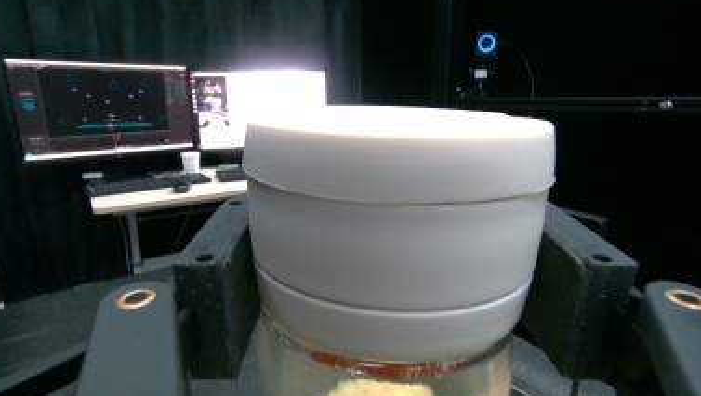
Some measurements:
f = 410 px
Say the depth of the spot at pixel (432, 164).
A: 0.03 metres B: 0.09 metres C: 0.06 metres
C
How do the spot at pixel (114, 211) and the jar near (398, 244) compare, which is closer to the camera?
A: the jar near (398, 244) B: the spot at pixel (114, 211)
A
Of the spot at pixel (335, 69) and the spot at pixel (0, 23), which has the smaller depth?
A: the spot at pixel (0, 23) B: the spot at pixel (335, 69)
A
